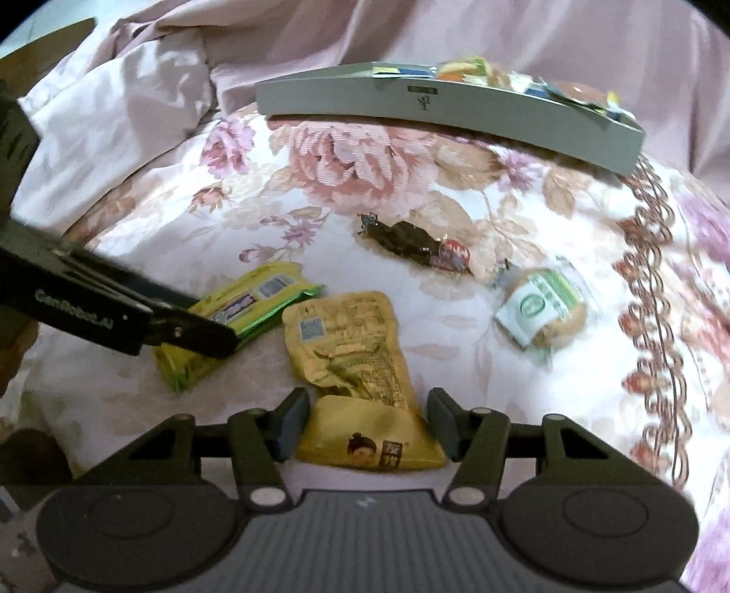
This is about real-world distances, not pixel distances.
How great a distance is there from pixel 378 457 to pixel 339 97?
0.879 ft

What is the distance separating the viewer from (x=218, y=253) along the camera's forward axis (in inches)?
9.54

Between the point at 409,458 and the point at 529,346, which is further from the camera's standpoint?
the point at 529,346

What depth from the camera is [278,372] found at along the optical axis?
17.2 centimetres

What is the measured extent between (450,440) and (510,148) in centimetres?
21.5

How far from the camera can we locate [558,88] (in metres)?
0.16

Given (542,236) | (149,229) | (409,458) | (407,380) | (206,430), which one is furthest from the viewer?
(149,229)

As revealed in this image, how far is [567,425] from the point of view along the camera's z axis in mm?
79

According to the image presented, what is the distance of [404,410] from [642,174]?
10.78 inches

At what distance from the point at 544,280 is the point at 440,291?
63 millimetres

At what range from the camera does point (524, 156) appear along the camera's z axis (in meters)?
0.21

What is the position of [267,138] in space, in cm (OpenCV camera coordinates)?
(-10.4, -18.3, 30.3)

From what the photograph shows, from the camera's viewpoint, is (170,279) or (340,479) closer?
(340,479)

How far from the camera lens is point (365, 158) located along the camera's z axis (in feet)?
0.86

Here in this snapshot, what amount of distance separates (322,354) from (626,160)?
23.3cm

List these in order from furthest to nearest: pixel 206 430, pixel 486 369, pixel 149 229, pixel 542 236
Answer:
1. pixel 149 229
2. pixel 542 236
3. pixel 486 369
4. pixel 206 430

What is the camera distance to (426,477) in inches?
4.69

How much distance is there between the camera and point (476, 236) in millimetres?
230

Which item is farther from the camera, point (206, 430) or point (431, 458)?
point (431, 458)

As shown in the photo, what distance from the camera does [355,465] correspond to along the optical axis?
118 mm

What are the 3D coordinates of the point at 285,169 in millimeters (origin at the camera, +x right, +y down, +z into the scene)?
(-80, -143, 301)

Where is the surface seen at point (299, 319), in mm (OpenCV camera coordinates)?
(-36, 1, 177)

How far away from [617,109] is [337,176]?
0.23m
